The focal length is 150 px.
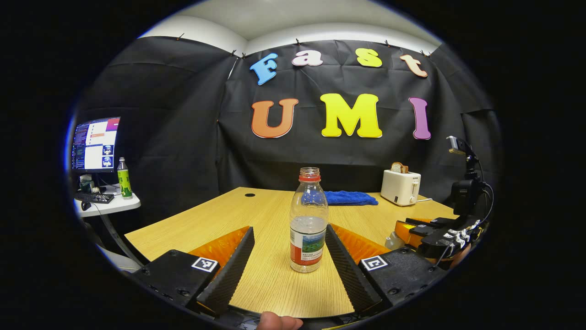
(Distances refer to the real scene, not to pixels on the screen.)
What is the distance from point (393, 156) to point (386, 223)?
475 mm

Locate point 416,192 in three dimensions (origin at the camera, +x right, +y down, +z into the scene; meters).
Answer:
(0.521, 0.111, 0.439)

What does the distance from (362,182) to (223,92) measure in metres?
1.148

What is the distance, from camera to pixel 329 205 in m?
0.564

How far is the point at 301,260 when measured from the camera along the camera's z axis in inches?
7.44

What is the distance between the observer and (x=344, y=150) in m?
0.710

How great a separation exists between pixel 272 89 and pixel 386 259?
1033 millimetres

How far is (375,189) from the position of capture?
0.711m

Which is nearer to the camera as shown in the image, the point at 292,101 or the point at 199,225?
the point at 199,225

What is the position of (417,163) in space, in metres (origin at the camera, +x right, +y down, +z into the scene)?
(0.735, -0.033, 0.626)

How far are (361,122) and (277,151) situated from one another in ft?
1.628

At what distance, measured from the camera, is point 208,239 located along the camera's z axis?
0.903 feet

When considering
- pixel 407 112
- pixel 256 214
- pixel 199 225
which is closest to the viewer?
pixel 199 225

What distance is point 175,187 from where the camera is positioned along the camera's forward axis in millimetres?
617

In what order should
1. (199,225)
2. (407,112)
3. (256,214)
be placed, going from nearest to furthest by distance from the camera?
(199,225)
(256,214)
(407,112)

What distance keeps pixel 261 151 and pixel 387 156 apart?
69.8 centimetres

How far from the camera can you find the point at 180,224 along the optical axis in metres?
0.310

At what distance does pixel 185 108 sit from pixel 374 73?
122.4cm

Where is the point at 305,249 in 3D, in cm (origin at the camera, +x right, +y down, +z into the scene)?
(2.0, 13.2, 18.2)

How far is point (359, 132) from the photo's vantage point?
0.691 metres

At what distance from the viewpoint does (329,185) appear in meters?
0.749

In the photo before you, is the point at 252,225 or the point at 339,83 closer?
the point at 252,225
